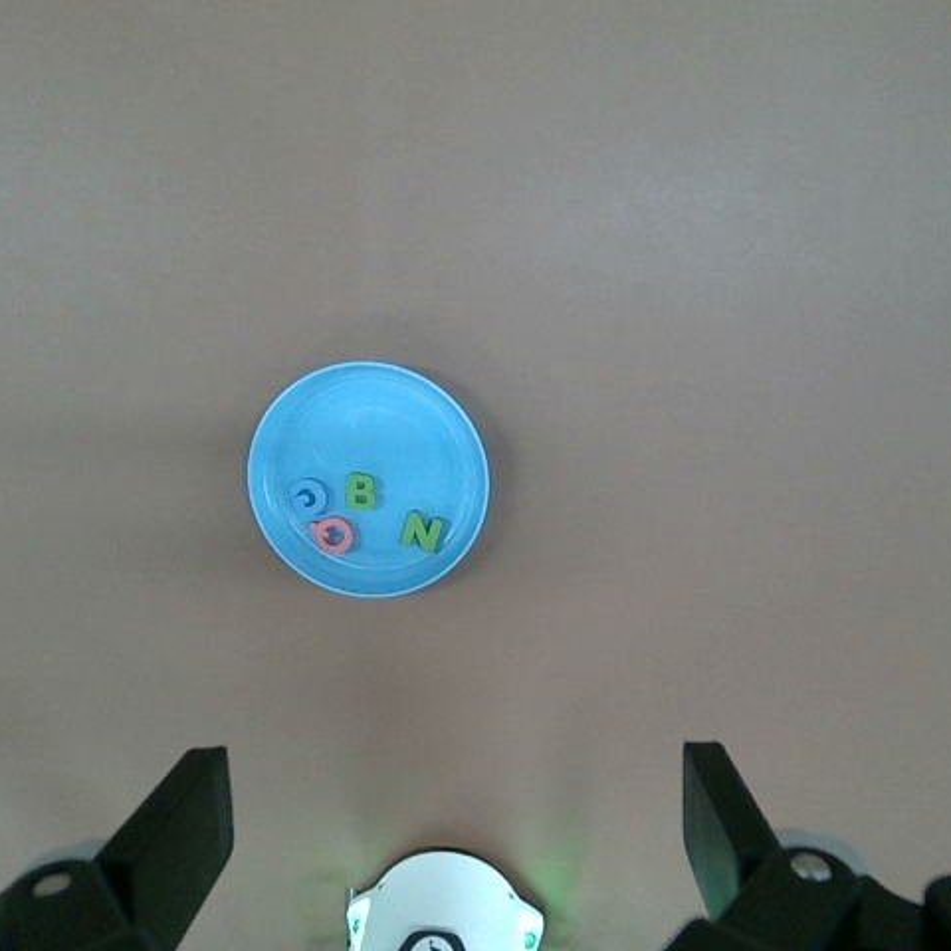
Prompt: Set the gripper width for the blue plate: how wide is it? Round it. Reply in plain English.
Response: Looks like 20 centimeters.

